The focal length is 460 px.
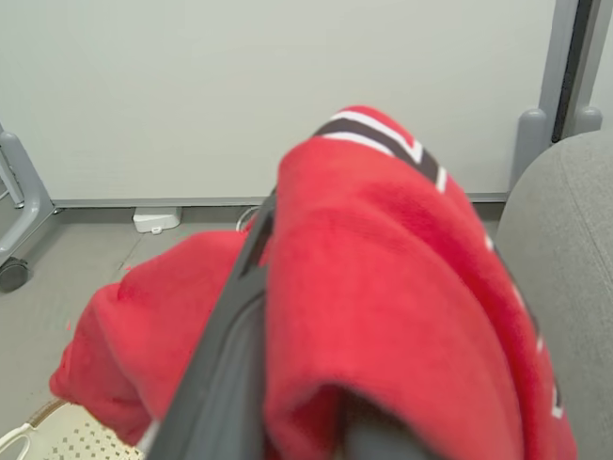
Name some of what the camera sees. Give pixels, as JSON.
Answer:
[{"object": "red garment", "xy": [385, 272]}]

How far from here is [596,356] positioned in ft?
0.974

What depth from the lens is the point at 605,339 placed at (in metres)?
0.296

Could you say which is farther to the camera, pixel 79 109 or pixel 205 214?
pixel 205 214

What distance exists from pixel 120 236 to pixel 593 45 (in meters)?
0.923

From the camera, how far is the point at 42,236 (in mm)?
1006

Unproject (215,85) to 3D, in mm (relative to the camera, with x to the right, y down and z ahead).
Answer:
(-152, -242, 746)

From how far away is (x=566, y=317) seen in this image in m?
0.337

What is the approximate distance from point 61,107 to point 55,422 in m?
0.560

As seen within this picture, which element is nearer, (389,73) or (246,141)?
(389,73)

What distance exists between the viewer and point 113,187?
0.928 meters

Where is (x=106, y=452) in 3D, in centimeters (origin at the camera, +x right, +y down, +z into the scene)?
(-23.4, 26.0, 55.9)

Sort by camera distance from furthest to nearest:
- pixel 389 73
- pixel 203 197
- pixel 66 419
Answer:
pixel 203 197, pixel 389 73, pixel 66 419

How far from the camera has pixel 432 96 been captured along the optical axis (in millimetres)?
708

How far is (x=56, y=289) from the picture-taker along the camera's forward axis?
0.875m

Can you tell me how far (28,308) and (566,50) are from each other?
994 mm

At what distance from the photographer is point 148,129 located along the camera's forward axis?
82.2cm

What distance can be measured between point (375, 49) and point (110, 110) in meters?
0.481
